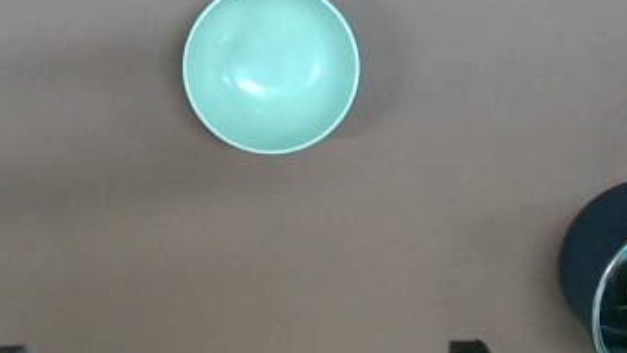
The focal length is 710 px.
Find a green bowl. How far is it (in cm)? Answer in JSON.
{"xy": [271, 53], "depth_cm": 58.0}
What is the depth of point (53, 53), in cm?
59.2
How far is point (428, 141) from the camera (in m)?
0.611
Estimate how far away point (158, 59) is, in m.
0.594
